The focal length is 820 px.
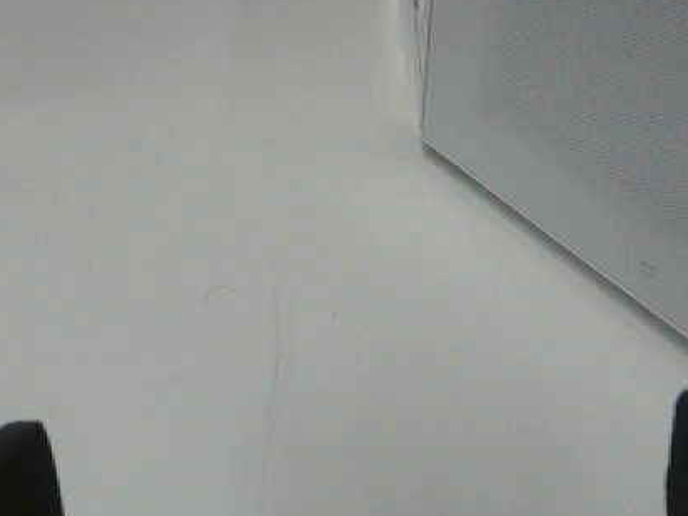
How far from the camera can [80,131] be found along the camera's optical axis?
0.586 meters

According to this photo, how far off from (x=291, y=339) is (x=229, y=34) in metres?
0.312

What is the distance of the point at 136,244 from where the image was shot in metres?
0.511

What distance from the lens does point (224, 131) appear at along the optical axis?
584mm

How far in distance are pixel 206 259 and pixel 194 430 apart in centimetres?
11.8

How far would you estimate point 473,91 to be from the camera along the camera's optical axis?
0.492m

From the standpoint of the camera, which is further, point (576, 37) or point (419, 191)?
point (419, 191)

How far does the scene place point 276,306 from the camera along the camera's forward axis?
475mm

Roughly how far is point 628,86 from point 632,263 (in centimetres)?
10.9

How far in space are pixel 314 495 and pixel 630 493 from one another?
0.151 meters

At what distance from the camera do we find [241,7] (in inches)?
27.19

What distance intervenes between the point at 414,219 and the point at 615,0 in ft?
0.622

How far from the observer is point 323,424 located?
42.2 centimetres

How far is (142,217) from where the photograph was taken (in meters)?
0.526

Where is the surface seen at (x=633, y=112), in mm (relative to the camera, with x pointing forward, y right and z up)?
(397, 140, 70)

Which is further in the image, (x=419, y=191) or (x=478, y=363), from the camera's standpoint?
(x=419, y=191)

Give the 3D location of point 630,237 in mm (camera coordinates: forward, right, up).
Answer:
(445, 156, 11)

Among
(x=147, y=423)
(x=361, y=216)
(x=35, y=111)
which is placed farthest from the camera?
(x=35, y=111)

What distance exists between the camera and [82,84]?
62.3cm

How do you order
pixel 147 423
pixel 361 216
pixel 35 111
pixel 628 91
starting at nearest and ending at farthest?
pixel 628 91 → pixel 147 423 → pixel 361 216 → pixel 35 111

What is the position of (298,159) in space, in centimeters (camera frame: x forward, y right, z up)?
(56.2, -3.1, 6.7)

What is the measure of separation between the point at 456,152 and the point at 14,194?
288mm

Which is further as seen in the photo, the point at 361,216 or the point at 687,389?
the point at 361,216
